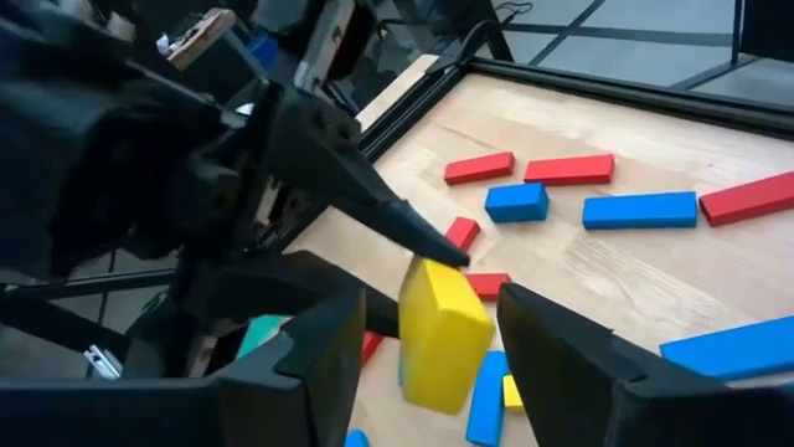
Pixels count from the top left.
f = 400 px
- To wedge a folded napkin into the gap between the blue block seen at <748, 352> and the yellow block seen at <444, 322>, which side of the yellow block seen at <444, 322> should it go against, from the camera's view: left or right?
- Right.
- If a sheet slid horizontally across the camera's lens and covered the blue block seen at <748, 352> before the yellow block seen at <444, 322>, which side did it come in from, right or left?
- Right.
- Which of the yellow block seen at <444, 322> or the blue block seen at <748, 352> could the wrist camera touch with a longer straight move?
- The blue block.
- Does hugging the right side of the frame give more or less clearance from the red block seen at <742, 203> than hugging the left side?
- Less.
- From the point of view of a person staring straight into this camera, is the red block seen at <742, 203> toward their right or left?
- Left.
